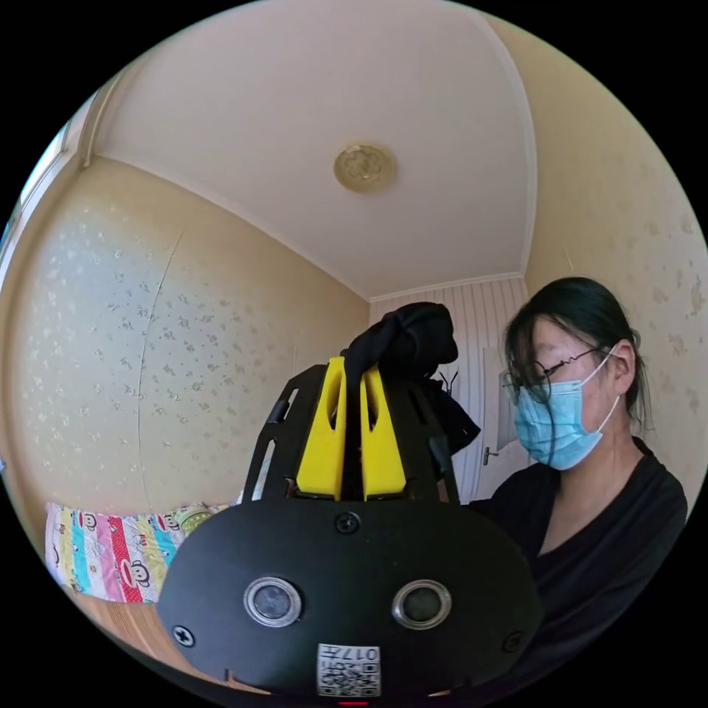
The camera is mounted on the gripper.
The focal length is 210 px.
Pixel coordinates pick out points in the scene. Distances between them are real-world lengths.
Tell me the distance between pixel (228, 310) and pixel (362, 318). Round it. Somewhere around 2.2 m.
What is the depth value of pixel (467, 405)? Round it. Maybe 2.5 m.
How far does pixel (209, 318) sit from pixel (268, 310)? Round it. Approximately 0.6 m.
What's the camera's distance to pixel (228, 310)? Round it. It's roughly 1.7 m from the lens.
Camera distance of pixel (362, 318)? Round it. Around 3.5 m.
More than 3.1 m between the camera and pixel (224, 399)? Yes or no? no
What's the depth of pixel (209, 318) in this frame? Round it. Depth: 1.5 m.
